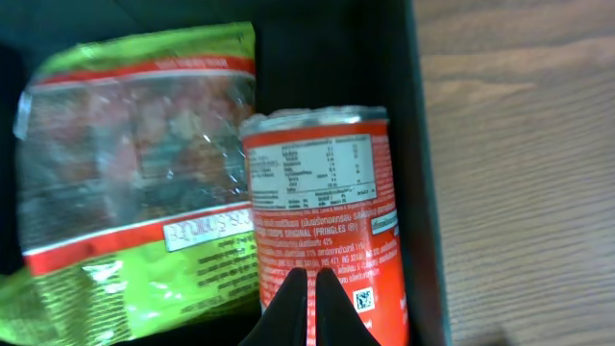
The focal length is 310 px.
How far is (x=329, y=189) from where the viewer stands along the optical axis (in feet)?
0.373

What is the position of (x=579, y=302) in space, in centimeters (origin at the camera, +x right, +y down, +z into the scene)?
(16.4, 7.8, 18.8)

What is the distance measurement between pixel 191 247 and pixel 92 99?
7.9 centimetres

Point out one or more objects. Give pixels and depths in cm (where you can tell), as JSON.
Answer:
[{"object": "red crisp can", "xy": [322, 221], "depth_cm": 11.4}, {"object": "green-and-red snack bag", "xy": [135, 183], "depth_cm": 13.6}, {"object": "container", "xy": [422, 192]}]

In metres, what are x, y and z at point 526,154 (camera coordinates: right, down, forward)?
(0.129, -0.012, 0.186)

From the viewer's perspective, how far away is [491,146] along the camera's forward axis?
18.5 centimetres

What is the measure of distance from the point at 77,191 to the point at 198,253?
0.187 feet

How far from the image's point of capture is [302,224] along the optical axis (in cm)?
11.5

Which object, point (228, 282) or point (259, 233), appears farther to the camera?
point (228, 282)

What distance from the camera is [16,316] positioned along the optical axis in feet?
0.390

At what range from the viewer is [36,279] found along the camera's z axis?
12.1 cm

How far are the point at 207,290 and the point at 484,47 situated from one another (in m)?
0.203

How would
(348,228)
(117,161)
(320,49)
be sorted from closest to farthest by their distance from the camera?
(348,228) → (117,161) → (320,49)

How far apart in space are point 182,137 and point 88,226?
5.3 cm

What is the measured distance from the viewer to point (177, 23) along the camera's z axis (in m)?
0.163

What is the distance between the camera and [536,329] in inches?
7.39

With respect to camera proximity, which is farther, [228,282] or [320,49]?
[320,49]

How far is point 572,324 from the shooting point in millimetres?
188
